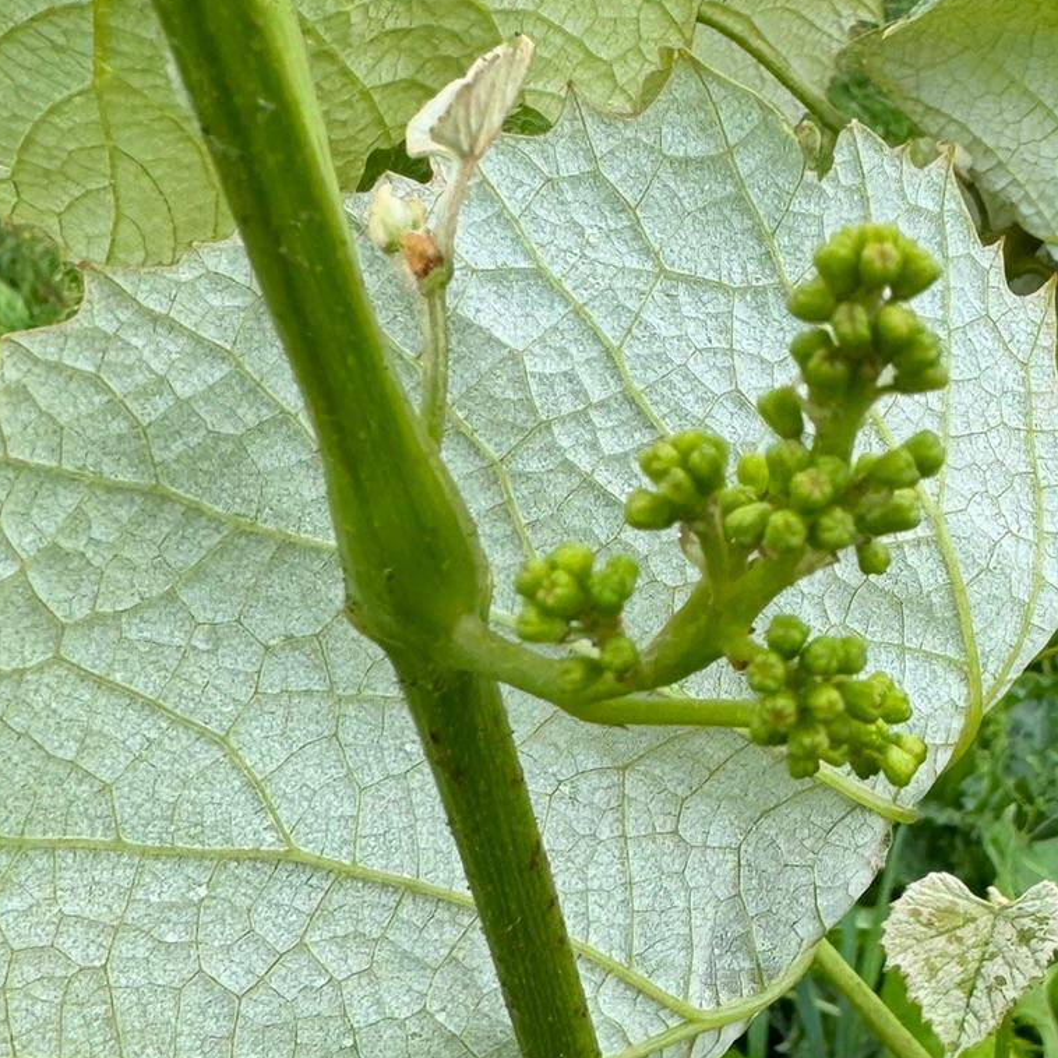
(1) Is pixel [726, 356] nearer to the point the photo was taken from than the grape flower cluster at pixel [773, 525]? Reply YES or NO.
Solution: NO
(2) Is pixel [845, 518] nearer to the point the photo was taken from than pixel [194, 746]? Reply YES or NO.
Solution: YES
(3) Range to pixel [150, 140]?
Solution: 41.2 centimeters
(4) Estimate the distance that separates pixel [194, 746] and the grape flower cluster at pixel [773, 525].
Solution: 9.4 centimeters
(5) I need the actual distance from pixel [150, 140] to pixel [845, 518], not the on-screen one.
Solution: 16.4 centimeters
